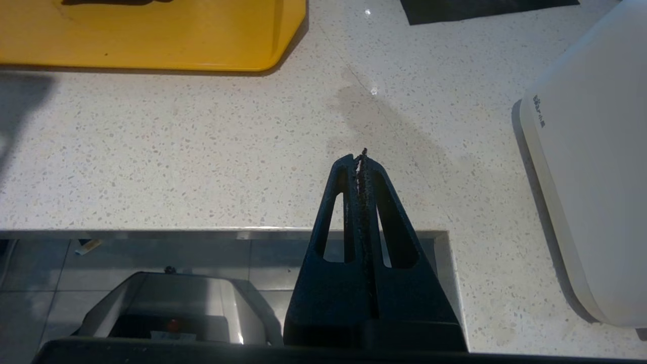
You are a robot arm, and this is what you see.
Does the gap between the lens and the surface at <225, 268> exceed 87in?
No
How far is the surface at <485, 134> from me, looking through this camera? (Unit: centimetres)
The camera is 35.3cm from the surface at <485, 134>.
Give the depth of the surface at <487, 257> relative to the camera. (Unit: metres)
Roughly 0.304m.
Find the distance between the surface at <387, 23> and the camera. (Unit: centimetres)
Approximately 40.5cm.
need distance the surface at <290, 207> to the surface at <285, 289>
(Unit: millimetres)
Just about 866mm.
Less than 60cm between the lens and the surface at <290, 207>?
Yes
